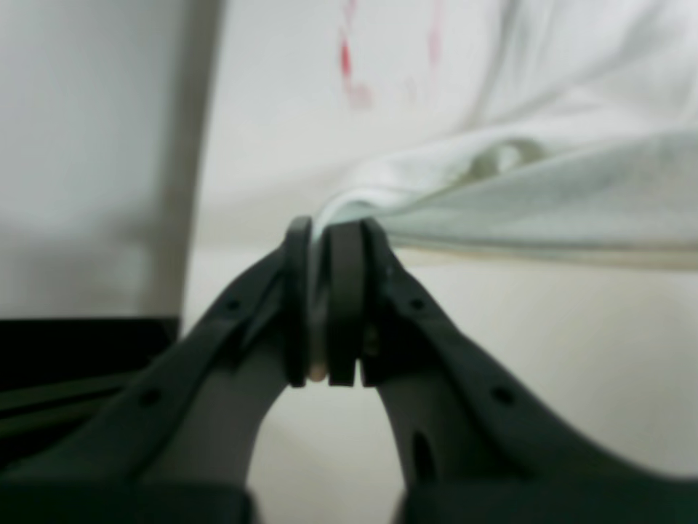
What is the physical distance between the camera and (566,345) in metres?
0.248

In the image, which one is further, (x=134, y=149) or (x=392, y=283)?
(x=134, y=149)

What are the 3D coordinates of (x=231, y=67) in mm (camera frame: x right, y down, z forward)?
(-121, -200, 401)

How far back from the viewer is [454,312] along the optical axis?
277 mm

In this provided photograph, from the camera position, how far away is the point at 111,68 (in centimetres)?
46.4

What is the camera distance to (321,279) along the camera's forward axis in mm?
102

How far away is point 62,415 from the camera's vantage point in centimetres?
76.5

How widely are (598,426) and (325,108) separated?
30.4 centimetres

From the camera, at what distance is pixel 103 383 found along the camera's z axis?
843 mm

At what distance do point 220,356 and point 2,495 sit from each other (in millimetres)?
36

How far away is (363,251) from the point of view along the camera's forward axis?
10.4 cm

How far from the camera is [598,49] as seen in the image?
0.872 feet

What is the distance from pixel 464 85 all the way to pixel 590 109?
0.282ft

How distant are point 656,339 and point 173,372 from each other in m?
0.264

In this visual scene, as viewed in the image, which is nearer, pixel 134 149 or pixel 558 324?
pixel 558 324

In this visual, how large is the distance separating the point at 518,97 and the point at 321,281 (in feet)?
0.820

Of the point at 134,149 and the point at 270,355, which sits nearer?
the point at 270,355

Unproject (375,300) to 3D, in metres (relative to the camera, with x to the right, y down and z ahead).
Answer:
(0.006, 0.009, 0.095)

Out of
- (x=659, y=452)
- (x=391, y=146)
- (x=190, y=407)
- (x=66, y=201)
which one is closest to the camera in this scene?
(x=190, y=407)

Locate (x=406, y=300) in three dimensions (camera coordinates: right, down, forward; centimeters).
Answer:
(1.2, 0.9, 8.7)

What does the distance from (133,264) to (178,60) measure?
11.09 inches

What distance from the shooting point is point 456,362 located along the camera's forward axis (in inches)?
2.72

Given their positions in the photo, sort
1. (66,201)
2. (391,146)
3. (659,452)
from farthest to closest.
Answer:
(66,201) → (391,146) → (659,452)
